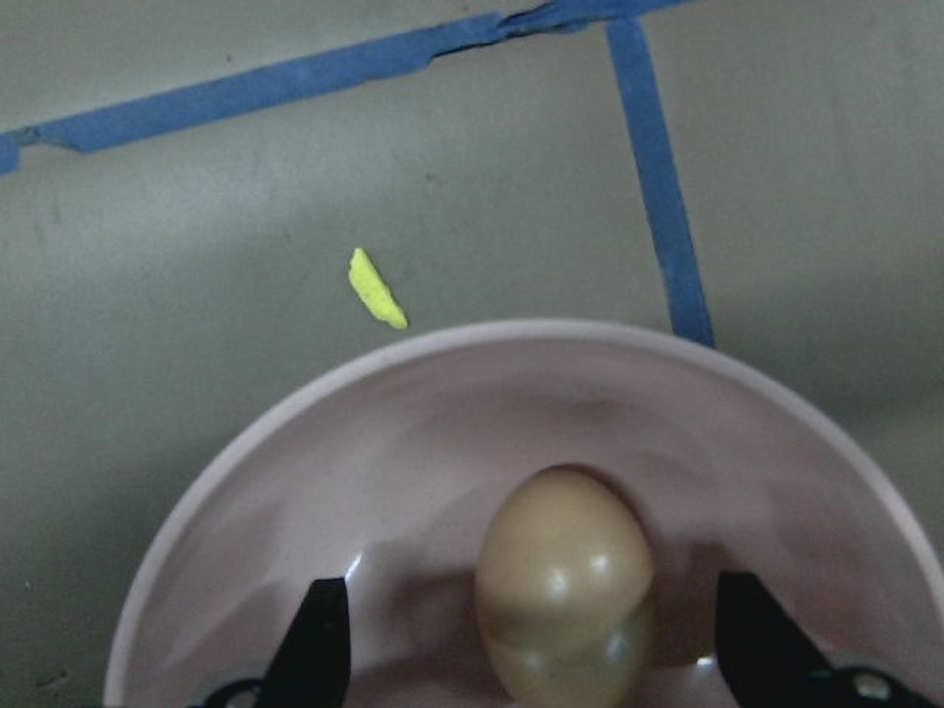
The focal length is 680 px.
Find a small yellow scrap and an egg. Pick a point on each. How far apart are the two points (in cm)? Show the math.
Small yellow scrap: pixel (365, 279), depth ≈ 17.3 cm
Egg: pixel (565, 571), depth ≈ 15.2 cm
Difference in the image plane ≈ 8.3 cm
Depth difference = 17.3 − 15.2 = 2.1 cm
Straight-line distance = √(difference in the image plane² + depth difference²) = √(8.3² + 2.1²) = 8.6 cm
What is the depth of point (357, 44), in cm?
17.0
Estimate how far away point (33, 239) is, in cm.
17.3
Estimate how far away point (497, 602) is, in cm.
15.5
